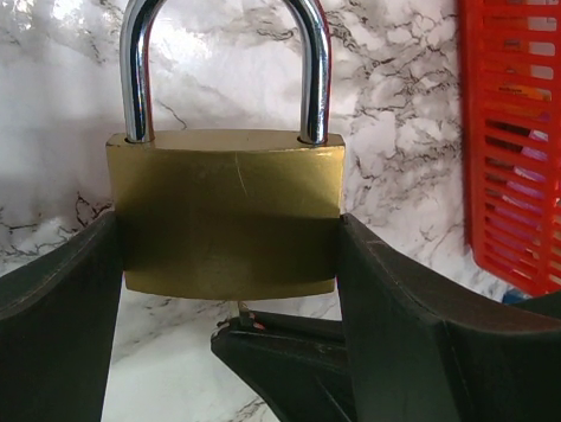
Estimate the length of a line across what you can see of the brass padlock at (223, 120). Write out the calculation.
Physical size ≈ 5.5 cm
Edge pixels: (126, 120), (327, 120)
Size in pixels = 327 - 126 = 201 px
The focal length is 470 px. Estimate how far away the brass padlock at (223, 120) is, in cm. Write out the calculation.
Depth = focal length × physical size / size in pixels = 470 × 5.5 / 201 = 12.9 cm
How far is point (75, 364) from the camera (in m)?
0.10
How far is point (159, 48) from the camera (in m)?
0.17
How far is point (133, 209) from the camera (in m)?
0.13
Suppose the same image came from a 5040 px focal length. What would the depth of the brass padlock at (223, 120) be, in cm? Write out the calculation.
Depth = focal length × physical size / size in pixels = 5040 × 5.5 / 201 = 137.9 cm
